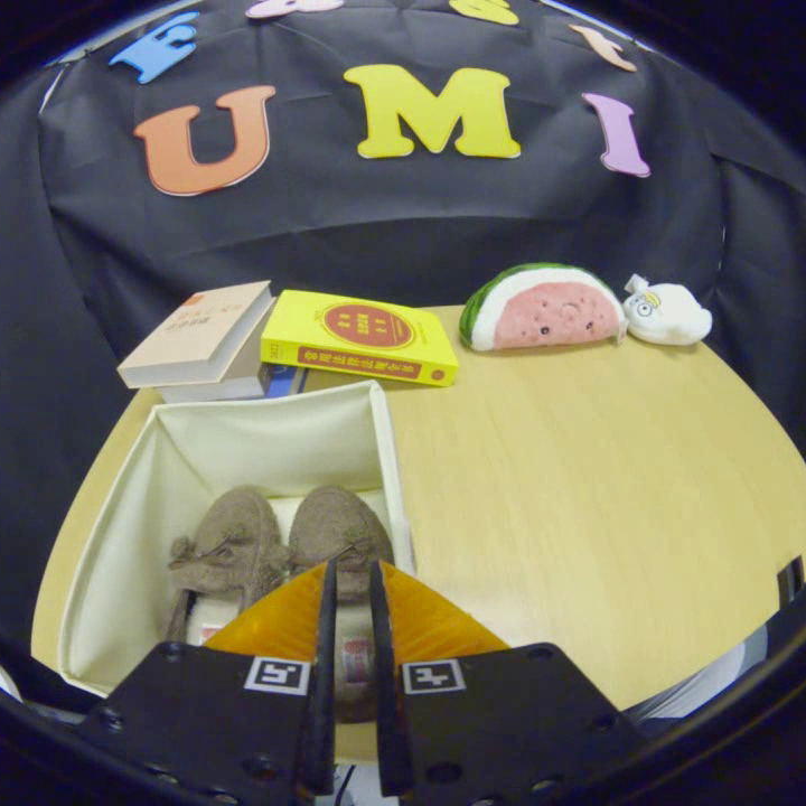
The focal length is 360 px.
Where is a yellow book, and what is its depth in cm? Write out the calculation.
Pixel: (359, 336)
Edges: (268, 324), (452, 349)
Size in the image = √((452 − 268)² + (349 − 324)²) = 186 px
True size ≈ 26.2 cm
Depth = focal length × true size ÷ size in the image = 360 × 26.2 ÷ 186 = 50.7 cm
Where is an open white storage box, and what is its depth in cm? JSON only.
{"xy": [125, 537], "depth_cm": 21.0}
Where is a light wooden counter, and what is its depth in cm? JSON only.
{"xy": [596, 469], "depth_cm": 35.6}
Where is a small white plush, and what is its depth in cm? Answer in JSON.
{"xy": [666, 315], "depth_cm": 47.4}
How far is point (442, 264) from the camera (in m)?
0.742
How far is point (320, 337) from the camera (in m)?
0.458
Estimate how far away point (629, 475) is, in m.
0.339
